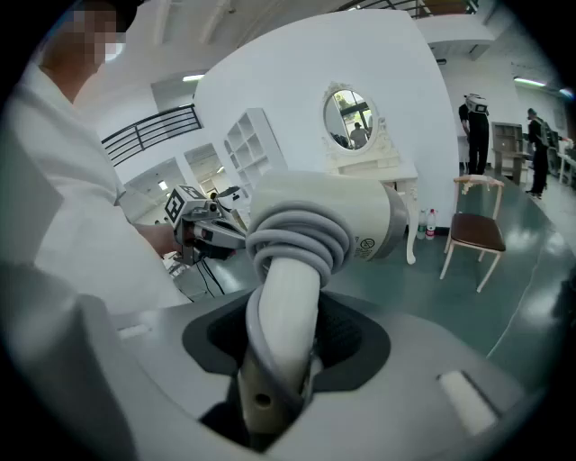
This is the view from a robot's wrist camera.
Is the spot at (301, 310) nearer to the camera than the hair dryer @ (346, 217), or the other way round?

The spot at (301, 310).

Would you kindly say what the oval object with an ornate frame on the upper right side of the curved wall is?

It is a mirror with an ornate white frame.

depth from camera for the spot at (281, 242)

8.5 centimetres.

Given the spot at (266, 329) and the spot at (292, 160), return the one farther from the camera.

The spot at (292, 160).

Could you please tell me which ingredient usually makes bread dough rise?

Yeast

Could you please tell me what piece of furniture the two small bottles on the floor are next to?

The white dressing table

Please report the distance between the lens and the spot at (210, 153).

318.4 centimetres.

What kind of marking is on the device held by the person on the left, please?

A black and white square pattern

